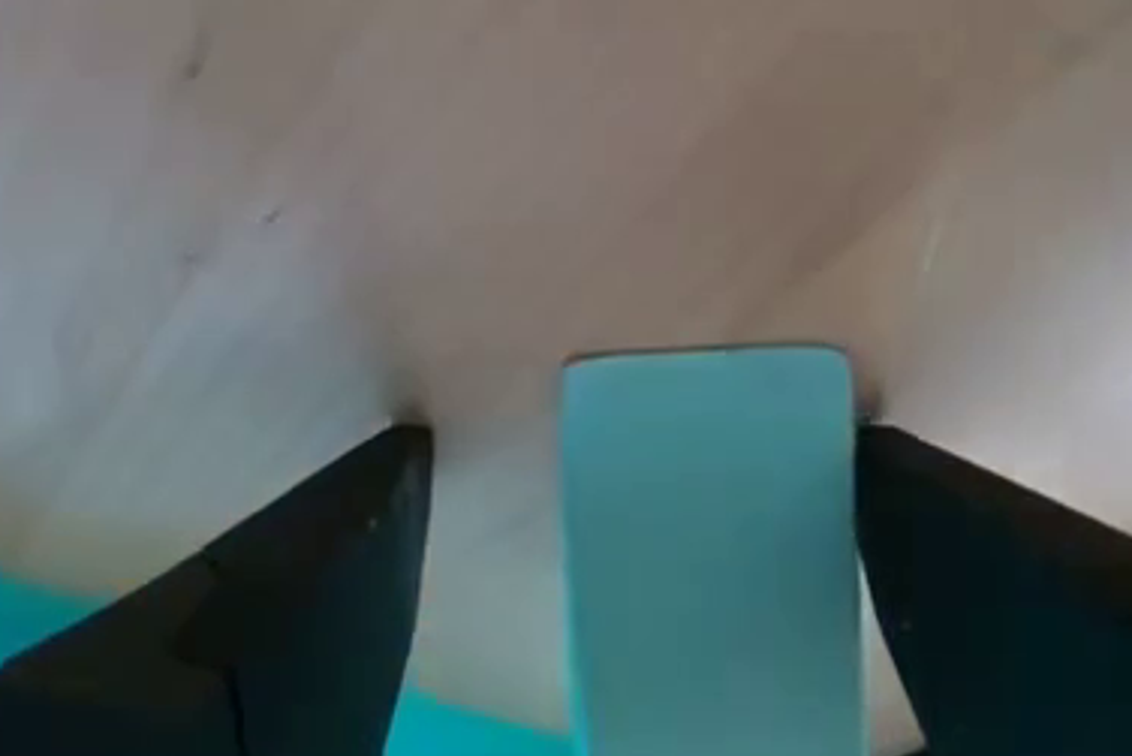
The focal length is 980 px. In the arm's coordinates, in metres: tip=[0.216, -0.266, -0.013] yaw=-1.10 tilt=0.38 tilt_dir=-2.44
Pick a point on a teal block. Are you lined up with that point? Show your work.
Teal block: at (702, 432)
Spot straight below the gripper: (616, 498)
Gap right in the image ~ 0.008 m
Gap up in the image ~ 0.013 m
Image right, in the arm's axes = (cos(yaw), sin(yaw)) = (cos(-1.10), sin(-1.10)) = (0.454, -0.891)
Image up, in the arm's axes = (-sin(yaw), cos(yaw)) = (0.891, 0.454)
Move = gap right * image right + gap up * image up = 0.008 * (0.454, -0.891) + 0.013 * (0.891, 0.454) = (0.015, -0.001) m
New position = tip + move = (0.216, -0.266) + (0.015, -0.001) = (0.231, -0.267) m
Length of the move = sqrt(0.015**2 + (-0.001)**2) = 0.015 m
Lined up (within 0.02 m)? 0.015 < 0.02, so yes
